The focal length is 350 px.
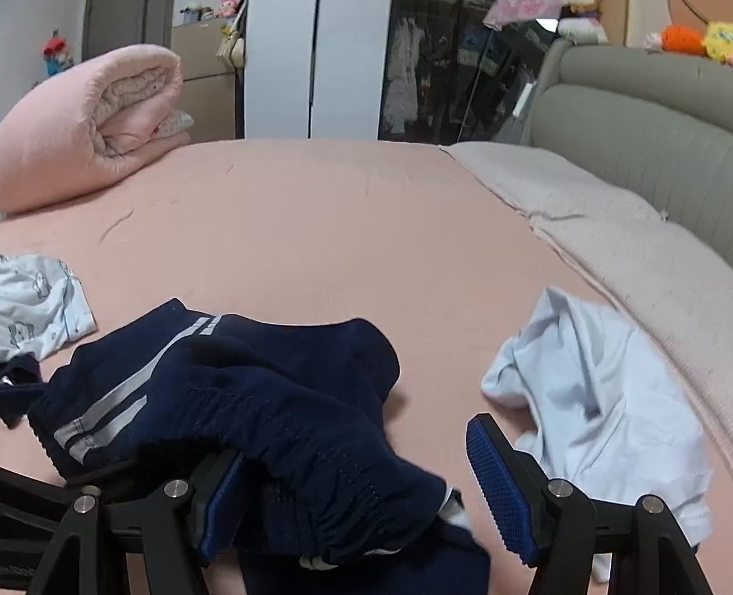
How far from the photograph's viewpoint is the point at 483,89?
5.203 ft

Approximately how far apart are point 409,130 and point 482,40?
712 millimetres

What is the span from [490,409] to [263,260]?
29.7cm

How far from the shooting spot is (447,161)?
0.948 metres

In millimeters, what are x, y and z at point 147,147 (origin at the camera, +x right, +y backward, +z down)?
(-672, -833, -478)

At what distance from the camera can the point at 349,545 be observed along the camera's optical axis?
0.310 feet

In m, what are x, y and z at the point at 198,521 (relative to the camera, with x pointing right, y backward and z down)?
(-0.038, -0.058, 0.049)

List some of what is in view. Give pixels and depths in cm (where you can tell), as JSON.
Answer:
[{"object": "trousers", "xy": [260, 402], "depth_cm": 10.8}, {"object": "rolled pink blanket", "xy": [86, 121]}, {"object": "beige throw", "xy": [652, 274], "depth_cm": 37.4}, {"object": "crumpled white shirt", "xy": [595, 385], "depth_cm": 16.6}]

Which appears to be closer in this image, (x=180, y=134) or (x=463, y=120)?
(x=180, y=134)

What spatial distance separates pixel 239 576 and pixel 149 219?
56.6 centimetres

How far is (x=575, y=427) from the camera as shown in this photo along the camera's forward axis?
0.537 ft

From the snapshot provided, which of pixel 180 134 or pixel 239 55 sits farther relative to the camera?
pixel 239 55

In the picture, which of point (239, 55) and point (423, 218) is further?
point (239, 55)

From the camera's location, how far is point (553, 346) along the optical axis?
208 millimetres

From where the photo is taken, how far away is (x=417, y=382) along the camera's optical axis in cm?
25.7

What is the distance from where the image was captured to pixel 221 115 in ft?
5.373

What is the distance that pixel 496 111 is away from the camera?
1.654 metres

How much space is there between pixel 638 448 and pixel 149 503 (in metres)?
0.236
